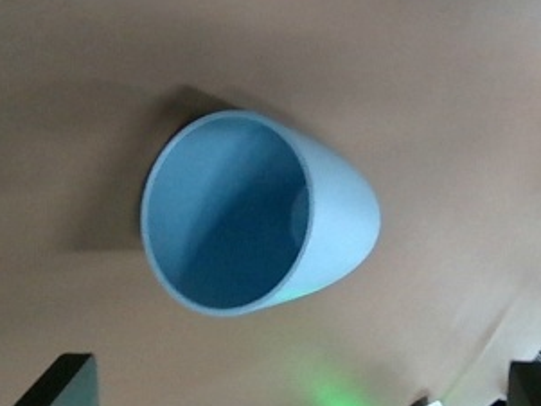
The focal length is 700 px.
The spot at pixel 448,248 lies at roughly 64.0 cm from the camera.
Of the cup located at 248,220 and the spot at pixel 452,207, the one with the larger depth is the spot at pixel 452,207.
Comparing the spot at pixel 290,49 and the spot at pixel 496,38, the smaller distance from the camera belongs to the spot at pixel 290,49.
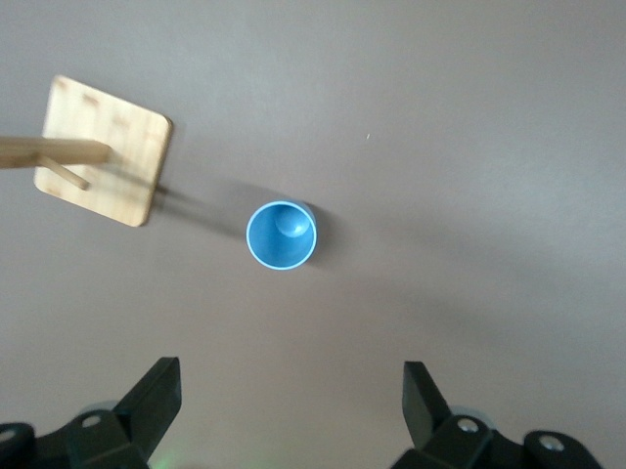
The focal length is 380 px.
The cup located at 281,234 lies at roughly 52.6 cm from the camera.
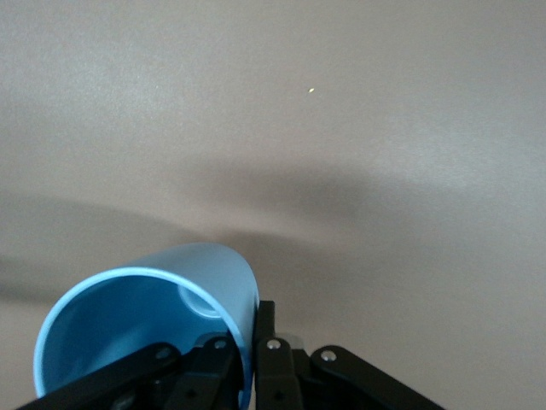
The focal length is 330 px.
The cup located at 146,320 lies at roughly 18.1 cm from the camera.
